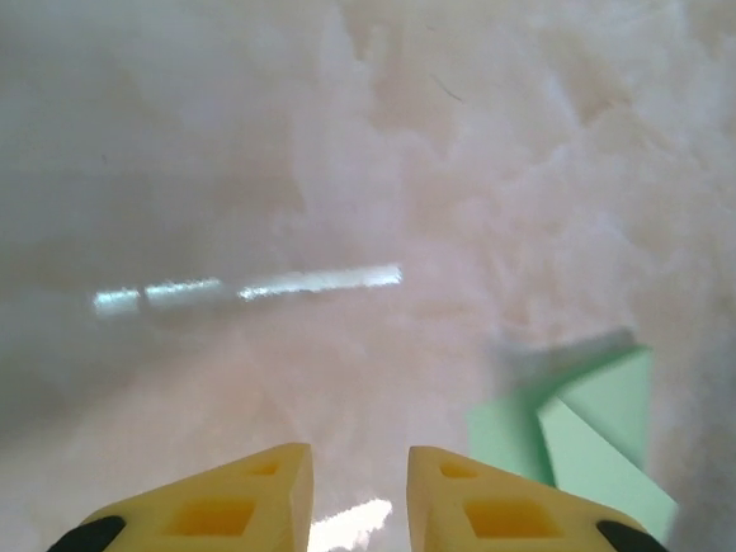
How much farther off is the point at [394, 361] than the point at [152, 178]? Roughly is fine. About 4 centimeters further away.
Which is the more distant of the paper at [594, 435] and the point at [300, 518]? The paper at [594, 435] is further.
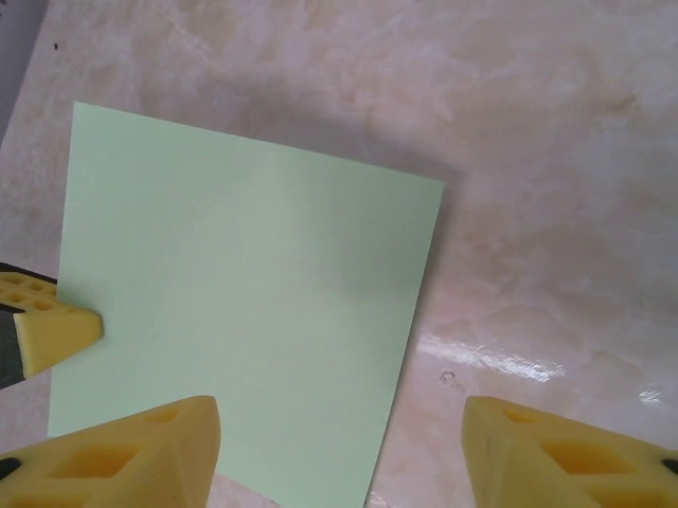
How much farther off is the point at [201, 17] than the point at [545, 355]? Roughly is fine. About 20 centimeters further away.
Which is the more distant of the sheet at [245, 319] and the point at [232, 25]? The point at [232, 25] is further.
